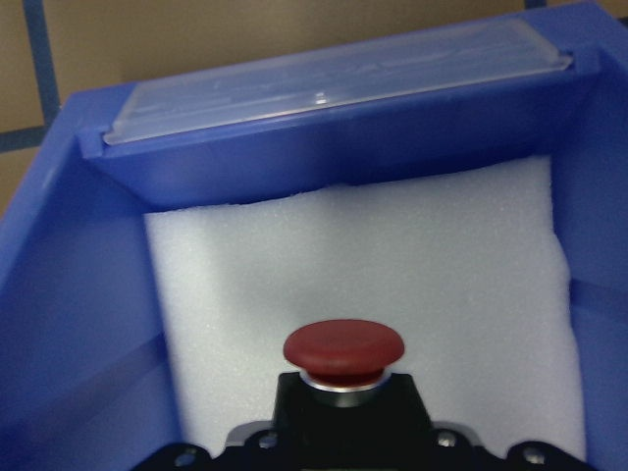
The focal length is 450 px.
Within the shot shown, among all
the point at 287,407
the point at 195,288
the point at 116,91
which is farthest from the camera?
the point at 195,288

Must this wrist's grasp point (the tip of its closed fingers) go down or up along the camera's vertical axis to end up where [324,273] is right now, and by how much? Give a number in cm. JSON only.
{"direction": "up", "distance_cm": 4.2}

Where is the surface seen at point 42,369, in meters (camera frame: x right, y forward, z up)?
(-0.077, 0.128, -0.037)

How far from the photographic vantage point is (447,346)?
0.19 m

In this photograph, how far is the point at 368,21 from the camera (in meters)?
0.21

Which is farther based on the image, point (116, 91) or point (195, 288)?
point (195, 288)

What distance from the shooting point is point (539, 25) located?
0.16m

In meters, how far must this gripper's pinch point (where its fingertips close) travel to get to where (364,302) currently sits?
0.04

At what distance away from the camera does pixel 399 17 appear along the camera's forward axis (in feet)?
0.70

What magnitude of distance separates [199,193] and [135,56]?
0.09m

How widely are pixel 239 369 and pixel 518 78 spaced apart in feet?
0.51

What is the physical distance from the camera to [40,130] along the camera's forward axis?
0.745ft

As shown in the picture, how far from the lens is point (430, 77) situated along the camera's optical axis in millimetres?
154

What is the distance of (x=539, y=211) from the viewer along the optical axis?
184 millimetres

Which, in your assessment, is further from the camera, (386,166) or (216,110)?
(386,166)

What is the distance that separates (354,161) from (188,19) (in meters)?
0.12

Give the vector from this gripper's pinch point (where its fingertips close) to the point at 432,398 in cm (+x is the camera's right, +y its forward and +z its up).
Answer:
(3.7, 3.3, -1.1)

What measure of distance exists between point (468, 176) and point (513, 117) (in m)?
0.03

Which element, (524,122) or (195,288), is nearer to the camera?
(524,122)

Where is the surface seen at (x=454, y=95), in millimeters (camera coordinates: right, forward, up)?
(46, 151, 47)

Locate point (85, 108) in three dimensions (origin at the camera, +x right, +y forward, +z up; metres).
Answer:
(-0.085, 0.168, 0.048)

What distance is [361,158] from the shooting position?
0.581 feet

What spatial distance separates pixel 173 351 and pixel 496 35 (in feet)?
0.59

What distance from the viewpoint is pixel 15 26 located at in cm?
22.4

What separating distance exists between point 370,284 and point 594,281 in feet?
0.27

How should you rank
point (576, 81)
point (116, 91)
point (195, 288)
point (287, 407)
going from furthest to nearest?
point (195, 288), point (116, 91), point (576, 81), point (287, 407)

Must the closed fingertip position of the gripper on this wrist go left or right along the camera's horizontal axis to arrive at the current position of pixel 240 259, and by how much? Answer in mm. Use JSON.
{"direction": "left", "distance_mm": 45}
